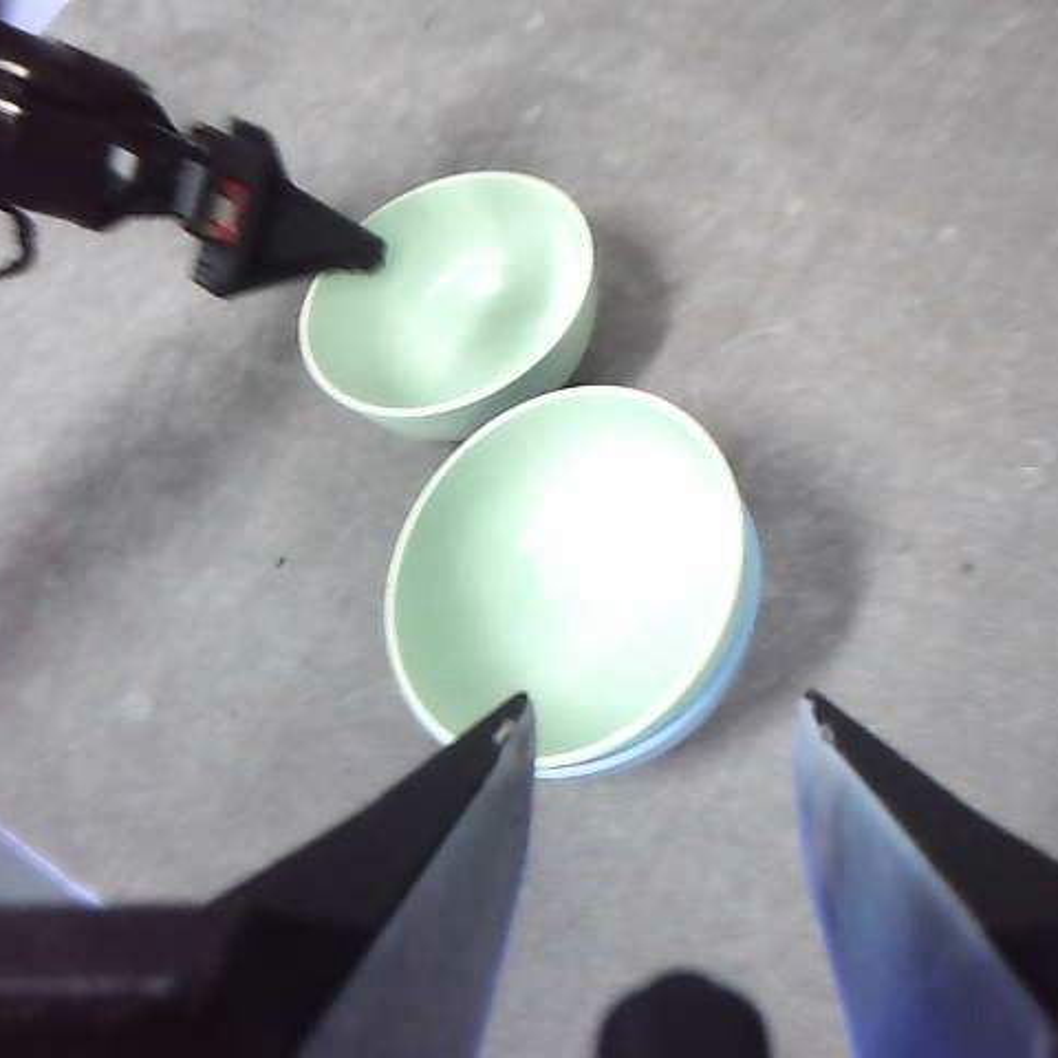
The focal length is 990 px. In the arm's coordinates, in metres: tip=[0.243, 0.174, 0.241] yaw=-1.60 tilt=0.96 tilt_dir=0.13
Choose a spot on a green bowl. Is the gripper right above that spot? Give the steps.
Green bowl: at (567, 560)
Where the gripper would land: (807, 985)
Gap right in the picture ≈ -0.084 m
Gap up in the picture ≈ 0.155 m
Picture right, in the arm's axes = (cos(yaw), sin(yaw)) = (cos(-1.60), sin(-1.60)) = (-0.029, -1.000)
Picture up, in the arm's axes = (-sin(yaw), cos(yaw)) = (1.000, -0.029)
Move = gap right × picture right + gap up × picture up = -0.084 × (-0.029, -1.000) + 0.155 × (1.000, -0.029) = (0.157, 0.080) m
New position = tip + move = (0.243, 0.174) + (0.157, 0.080) = (0.400, 0.254) m
Length of the move = √(0.157² + 0.080²) = 0.176 m
Lined up (within 0.02 m)? 0.176 ≥ 0.02, so no
